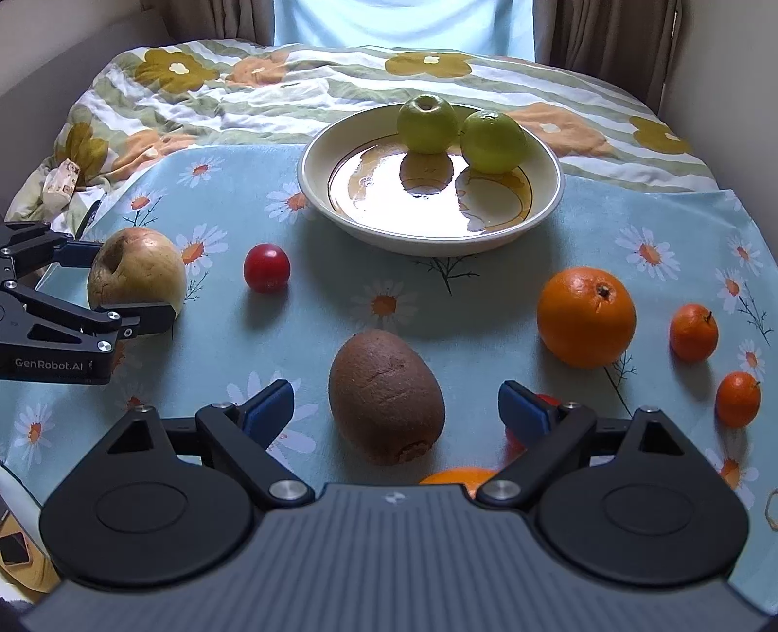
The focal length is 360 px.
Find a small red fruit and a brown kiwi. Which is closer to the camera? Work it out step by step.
Small red fruit: at (266, 266), depth: about 20.9 cm
Brown kiwi: at (387, 407), depth: about 13.9 cm
Depths: 13.9 < 20.9
Answer: brown kiwi
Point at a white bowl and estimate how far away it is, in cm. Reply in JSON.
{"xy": [403, 202], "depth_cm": 26.0}
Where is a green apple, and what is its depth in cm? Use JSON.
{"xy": [428, 126], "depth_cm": 26.8}
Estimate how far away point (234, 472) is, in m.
0.065
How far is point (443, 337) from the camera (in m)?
0.200
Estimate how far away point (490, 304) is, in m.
0.212
